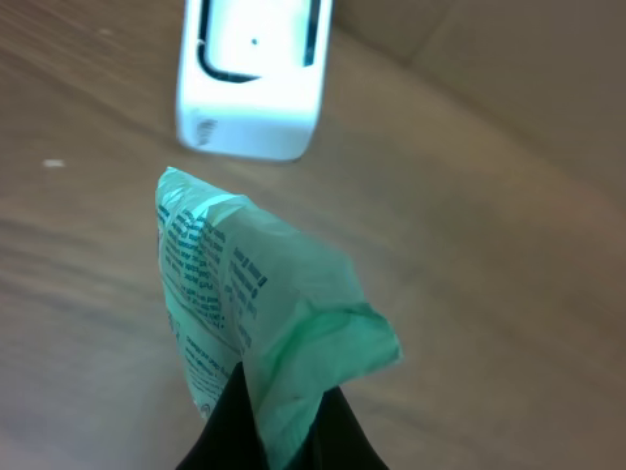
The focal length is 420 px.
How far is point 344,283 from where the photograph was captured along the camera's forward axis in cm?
8.1

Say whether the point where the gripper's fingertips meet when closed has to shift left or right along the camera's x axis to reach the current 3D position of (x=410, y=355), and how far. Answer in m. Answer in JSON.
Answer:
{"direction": "right", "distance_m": 0.074}

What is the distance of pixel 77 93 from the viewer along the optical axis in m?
0.294

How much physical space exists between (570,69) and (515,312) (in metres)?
0.189

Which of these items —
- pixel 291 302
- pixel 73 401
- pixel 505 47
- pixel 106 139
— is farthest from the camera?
pixel 505 47

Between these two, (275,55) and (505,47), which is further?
(505,47)

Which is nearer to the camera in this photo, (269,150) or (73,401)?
(73,401)

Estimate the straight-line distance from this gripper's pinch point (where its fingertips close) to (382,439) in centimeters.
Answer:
22.8

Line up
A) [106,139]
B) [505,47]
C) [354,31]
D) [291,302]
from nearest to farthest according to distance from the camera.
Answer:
[291,302] → [106,139] → [505,47] → [354,31]

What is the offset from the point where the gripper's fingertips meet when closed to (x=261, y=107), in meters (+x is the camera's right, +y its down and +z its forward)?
(-0.028, -0.113, 0.166)

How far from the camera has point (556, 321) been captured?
13.44 inches

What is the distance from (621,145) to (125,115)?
1.307 feet

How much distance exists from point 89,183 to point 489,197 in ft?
1.006

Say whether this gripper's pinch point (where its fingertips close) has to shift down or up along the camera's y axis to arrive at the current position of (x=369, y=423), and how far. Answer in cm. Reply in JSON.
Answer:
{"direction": "down", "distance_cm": 9.5}

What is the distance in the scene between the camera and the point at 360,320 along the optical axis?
0.075 m

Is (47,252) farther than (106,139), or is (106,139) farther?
(106,139)

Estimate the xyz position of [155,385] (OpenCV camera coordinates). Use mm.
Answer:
(-100, 96, 265)

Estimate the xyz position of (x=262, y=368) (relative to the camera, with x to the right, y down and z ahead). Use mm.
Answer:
(-9, 23, 73)

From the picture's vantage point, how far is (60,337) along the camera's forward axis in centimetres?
25.9

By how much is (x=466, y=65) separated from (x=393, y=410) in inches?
10.49

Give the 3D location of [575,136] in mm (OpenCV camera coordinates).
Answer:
(220, -83, 359)

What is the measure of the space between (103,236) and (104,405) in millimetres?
107

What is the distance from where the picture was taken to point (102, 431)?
0.253m

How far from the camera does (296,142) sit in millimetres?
295

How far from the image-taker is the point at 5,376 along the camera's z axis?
0.811 ft

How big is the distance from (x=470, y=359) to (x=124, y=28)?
360 mm

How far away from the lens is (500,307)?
0.333m
